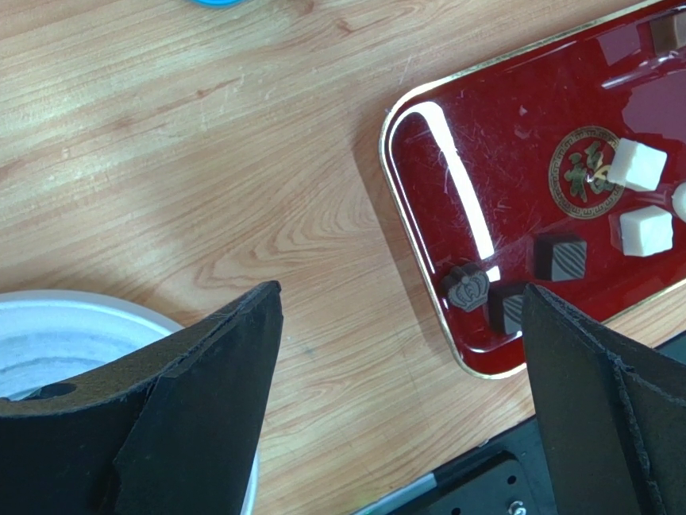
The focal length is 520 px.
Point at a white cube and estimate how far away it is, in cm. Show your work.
Location: (645, 223)
Endpoints: (621, 234), (672, 228)
Size in pixels = √((672 − 621)² + (234 − 228)²) = 51 px
Physical size ≈ 3.0 cm
Distance = focal length × physical size ÷ size in pixels = 520 × 3.0 ÷ 51 = 30.6 cm
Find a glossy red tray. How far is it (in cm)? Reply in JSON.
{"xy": [482, 130], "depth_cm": 28.2}
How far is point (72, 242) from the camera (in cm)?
23.8
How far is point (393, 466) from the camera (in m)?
0.31
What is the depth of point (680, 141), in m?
0.32
